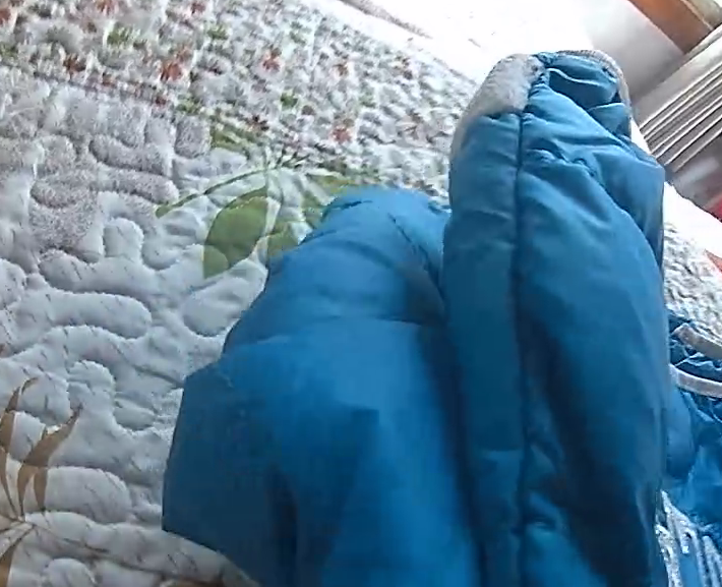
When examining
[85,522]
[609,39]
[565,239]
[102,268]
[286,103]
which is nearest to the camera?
[565,239]

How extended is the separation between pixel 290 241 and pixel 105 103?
110mm

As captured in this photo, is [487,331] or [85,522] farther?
[85,522]

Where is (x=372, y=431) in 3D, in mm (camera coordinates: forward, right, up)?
(83, 1, -19)

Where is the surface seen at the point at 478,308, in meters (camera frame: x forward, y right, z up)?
(0.094, 0.018, -0.002)

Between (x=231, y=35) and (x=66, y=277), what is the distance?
0.19m

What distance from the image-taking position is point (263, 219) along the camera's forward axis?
0.884 feet

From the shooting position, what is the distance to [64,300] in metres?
0.20

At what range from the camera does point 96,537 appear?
15.9 cm

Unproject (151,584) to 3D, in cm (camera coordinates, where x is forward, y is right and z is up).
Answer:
(15.9, -6.4, -7.8)

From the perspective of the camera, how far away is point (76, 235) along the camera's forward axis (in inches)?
8.48

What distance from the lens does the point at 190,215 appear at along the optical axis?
9.84 inches

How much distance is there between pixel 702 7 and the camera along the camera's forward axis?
181.4cm

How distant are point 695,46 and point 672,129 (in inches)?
13.11

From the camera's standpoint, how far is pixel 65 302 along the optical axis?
199mm

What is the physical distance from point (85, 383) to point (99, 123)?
0.400 feet

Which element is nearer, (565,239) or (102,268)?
(565,239)

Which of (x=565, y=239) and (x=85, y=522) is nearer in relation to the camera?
(x=565, y=239)

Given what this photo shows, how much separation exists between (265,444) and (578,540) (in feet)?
0.15

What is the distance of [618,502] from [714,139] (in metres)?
2.46

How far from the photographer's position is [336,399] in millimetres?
86

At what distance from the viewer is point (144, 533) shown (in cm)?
16.8

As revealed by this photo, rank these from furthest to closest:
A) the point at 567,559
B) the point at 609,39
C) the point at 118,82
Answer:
the point at 609,39 → the point at 118,82 → the point at 567,559
